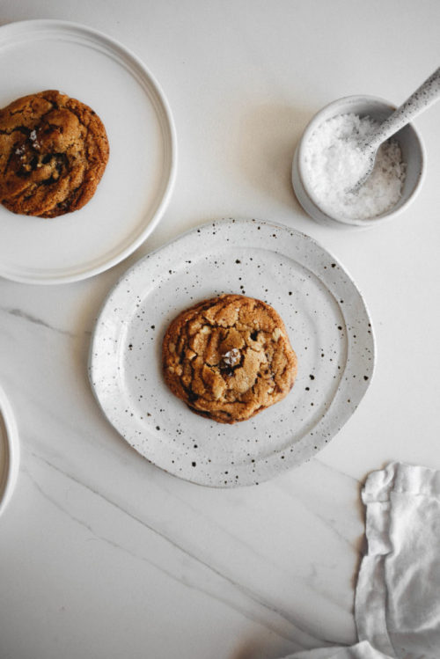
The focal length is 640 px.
[request] How wide is the small ceramic bowl at pixel (401, 136), so I know how far to open the claw? Roughly is fine.
[reply] 77 millimetres wide.
[request] I'm about to grab the speckled ceramic plate at pixel (308, 327). How wide is it? Roughly is fine.
[reply] That'd be about 169 millimetres.
[request] What distance is there between the speckled ceramic plate at pixel (308, 327) and the small ceramic bowl at pixel (401, 136)? Roughly is fine.
[reply] 124 millimetres
